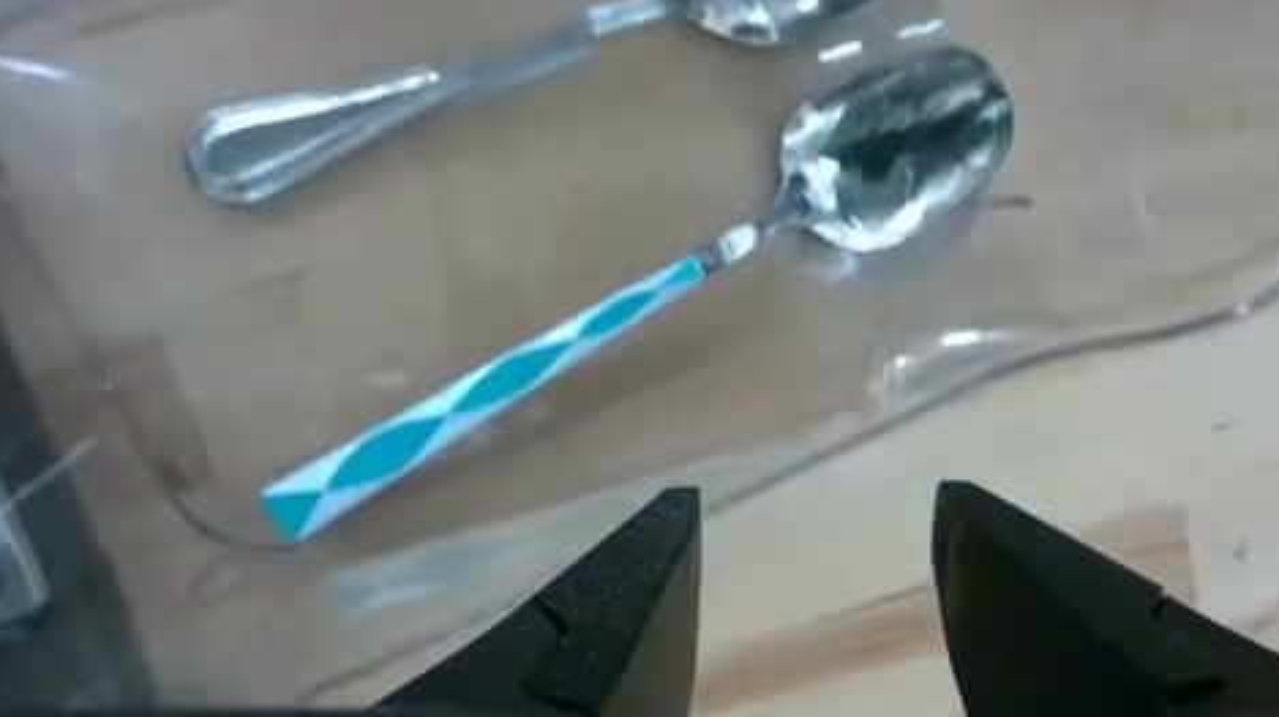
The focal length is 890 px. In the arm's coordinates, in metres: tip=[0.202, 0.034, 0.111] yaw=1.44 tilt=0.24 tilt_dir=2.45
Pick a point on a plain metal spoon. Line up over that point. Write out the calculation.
Plain metal spoon: at (565, 31)
Spot straight below the gripper: (717, 370)
Offset right in the image ≈ -0.035 m
Offset up in the image ≈ 0.084 m
Image right, in the arm's axes = (cos(yaw), sin(yaw)) = (cos(1.44), sin(1.44)) = (0.130, 0.991)
Image up, in the arm's axes = (-sin(yaw), cos(yaw)) = (-0.991, 0.130)
Move = offset right * image right + offset up * image up = -0.035 * (0.130, 0.991) + 0.084 * (-0.991, 0.130) = (-0.088, -0.024) m
Target = tip + move = (0.202, 0.034) + (-0.088, -0.024) = (0.114, 0.010) m
Length of the move = sqrt((-0.088)^2 + (-0.024)^2) = 0.091 m
Lined up before the move (within 0.02 m)? 0.091 >= 0.02, so no
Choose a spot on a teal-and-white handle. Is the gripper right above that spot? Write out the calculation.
Teal-and-white handle: at (674, 290)
Spot straight below the gripper: (717, 370)
Offset right in the image ≈ -0.011 m
Offset up in the image ≈ 0.022 m
Image right, in the arm's axes = (cos(yaw), sin(yaw)) = (cos(1.44), sin(1.44)) = (0.130, 0.991)
Image up, in the arm's axes = (-sin(yaw), cos(yaw)) = (-0.991, 0.130)
Move = offset right * image right + offset up * image up = -0.011 * (0.130, 0.991) + 0.022 * (-0.991, 0.130) = (-0.023, -0.008) m
Target = tip + move = (0.202, 0.034) + (-0.023, -0.008) = (0.179, 0.026) m
Length of the move = sqrt((-0.023)^2 + (-0.008)^2) = 0.024 m
Lined up (within 0.02 m)? 0.024 >= 0.02, so no
